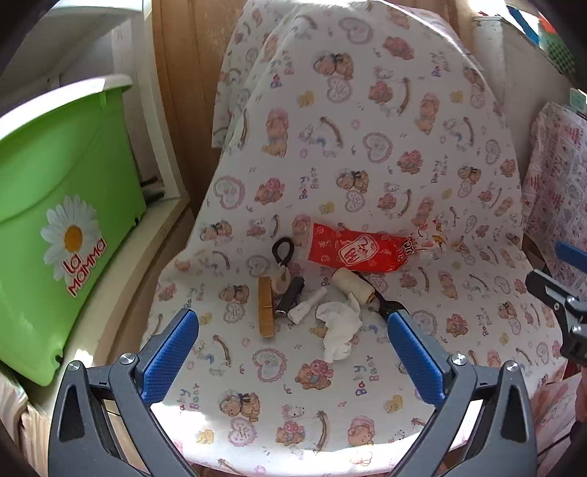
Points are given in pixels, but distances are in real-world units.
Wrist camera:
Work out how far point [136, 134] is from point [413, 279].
Around 54.5 centimetres.
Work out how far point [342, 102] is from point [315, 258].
Around 17.0 centimetres.
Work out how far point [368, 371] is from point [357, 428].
Around 5.6 centimetres.
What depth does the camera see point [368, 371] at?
Around 17.6 centimetres.
